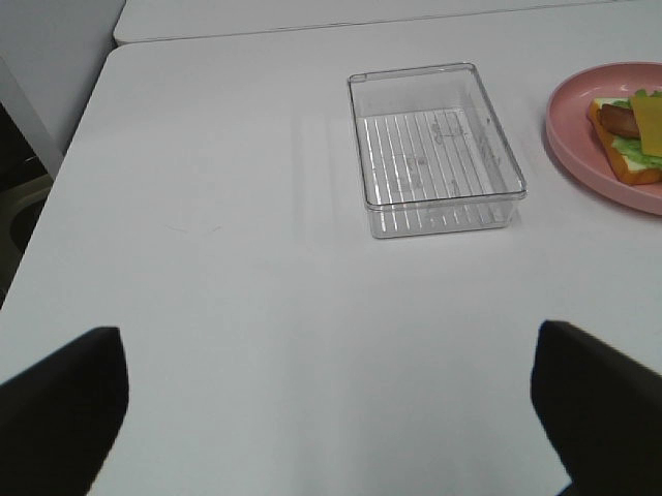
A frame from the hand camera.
depth at the point at x=217, y=473: 0.337 meters
lens-to-point at x=448, y=114 distance: 0.558 meters
camera-to-point at x=624, y=72 distance: 0.548 meters
the point at x=625, y=258 / the point at x=448, y=114 distance: 0.230 meters
the point at x=272, y=219 range from camera: 0.477 meters
the point at x=185, y=228 camera depth: 0.476 meters
estimated depth of the point at x=405, y=214: 0.436 meters
camera range to the point at x=625, y=258: 0.425 meters
